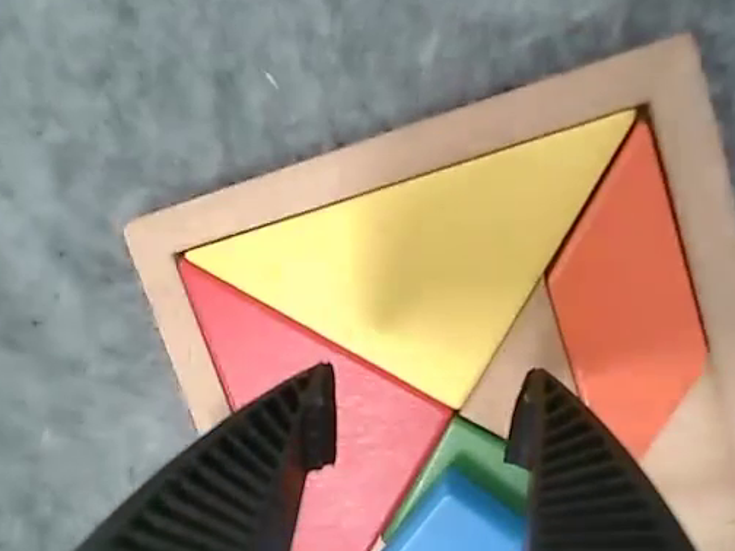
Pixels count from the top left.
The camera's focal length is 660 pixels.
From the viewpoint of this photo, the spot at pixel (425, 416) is 0.14 m away.
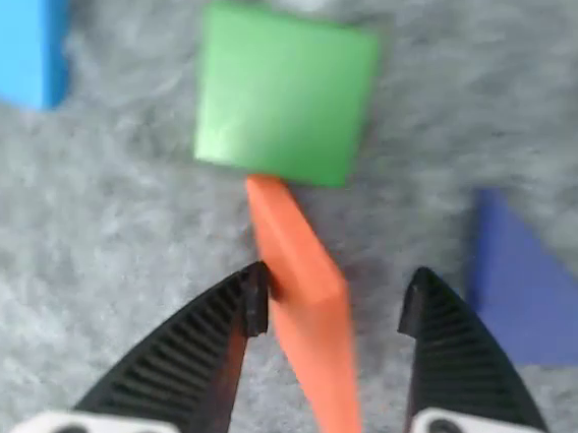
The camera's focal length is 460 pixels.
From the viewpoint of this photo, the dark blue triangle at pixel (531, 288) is 0.11 m away.
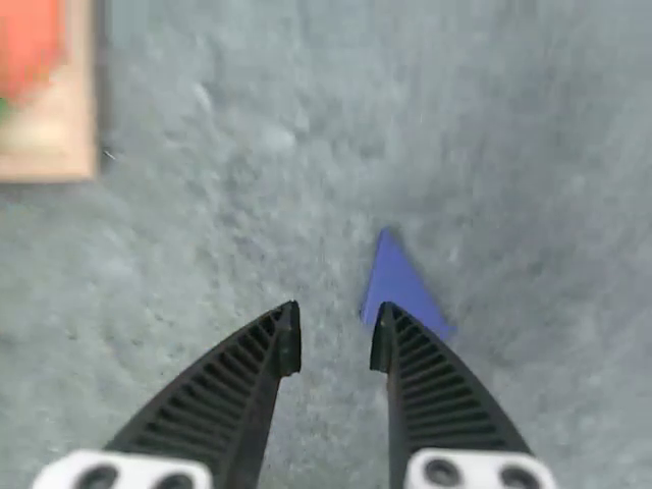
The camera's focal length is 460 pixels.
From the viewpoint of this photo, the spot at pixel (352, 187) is 0.22 m away.
